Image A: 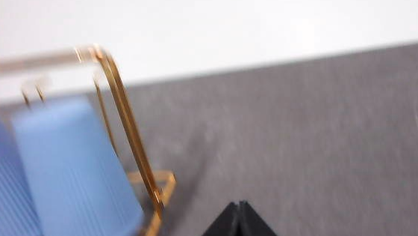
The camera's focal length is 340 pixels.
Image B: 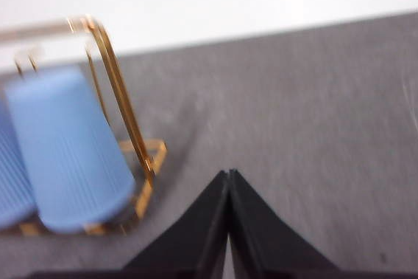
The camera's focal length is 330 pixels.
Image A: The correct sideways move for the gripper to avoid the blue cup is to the right.
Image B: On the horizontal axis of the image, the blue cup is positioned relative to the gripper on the left.
